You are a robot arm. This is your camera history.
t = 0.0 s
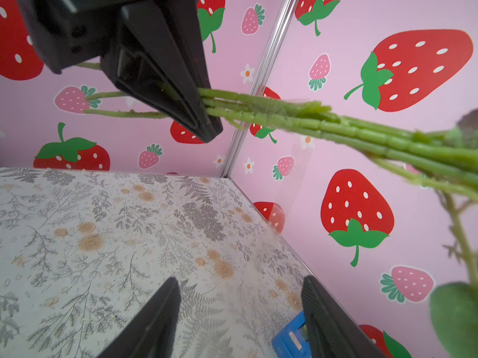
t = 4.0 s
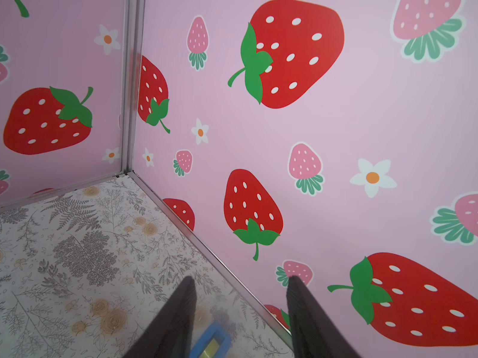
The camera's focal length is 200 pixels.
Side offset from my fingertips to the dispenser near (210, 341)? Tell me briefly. 60 mm to the left, approximately.
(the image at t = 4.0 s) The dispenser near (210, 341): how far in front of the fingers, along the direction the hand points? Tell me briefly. Around 147 mm to go.
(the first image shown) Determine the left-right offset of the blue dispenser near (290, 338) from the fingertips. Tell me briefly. That's 80 mm to the right.
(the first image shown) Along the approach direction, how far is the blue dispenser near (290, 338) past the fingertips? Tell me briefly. 122 mm more.
